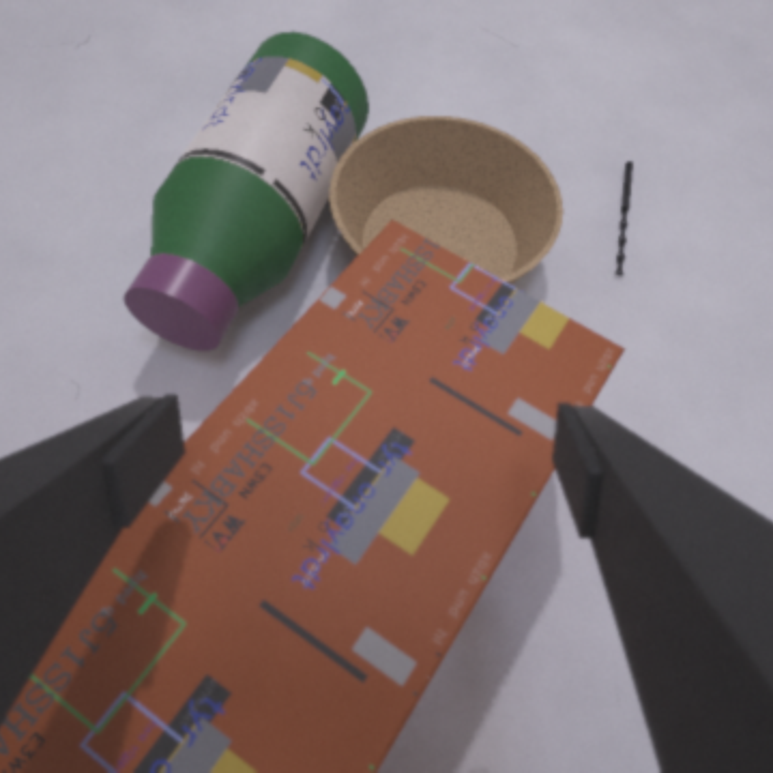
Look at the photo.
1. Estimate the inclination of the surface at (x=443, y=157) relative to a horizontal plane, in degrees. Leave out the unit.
68
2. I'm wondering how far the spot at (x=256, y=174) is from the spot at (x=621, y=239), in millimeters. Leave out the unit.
140
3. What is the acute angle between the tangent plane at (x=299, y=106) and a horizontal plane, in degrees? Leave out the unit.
27
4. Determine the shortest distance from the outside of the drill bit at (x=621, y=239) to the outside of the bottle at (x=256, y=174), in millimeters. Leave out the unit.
106
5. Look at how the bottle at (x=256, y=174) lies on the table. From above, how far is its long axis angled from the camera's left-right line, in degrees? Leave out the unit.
72
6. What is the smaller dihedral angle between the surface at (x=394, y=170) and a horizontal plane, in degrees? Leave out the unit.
68
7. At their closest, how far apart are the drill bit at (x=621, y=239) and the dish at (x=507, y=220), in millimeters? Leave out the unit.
34
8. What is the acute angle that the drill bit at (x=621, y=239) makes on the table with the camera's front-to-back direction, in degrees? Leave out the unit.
10
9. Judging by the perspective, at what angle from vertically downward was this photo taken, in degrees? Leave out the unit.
28
